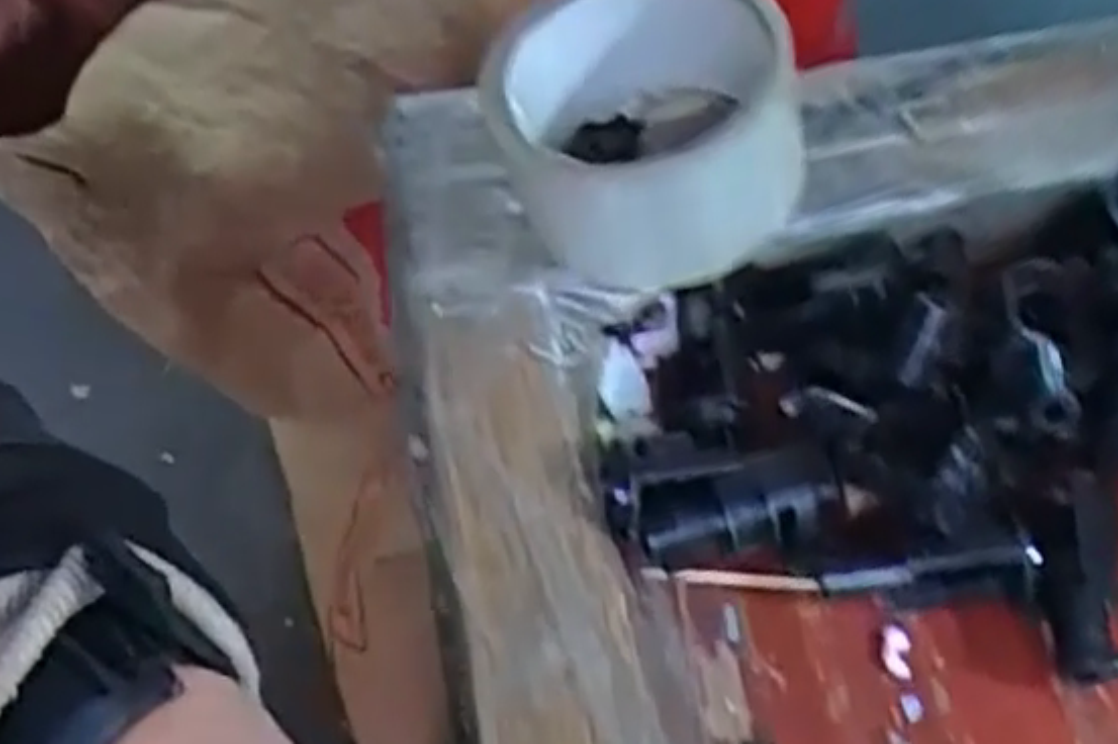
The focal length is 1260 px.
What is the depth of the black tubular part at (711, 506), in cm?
33.1
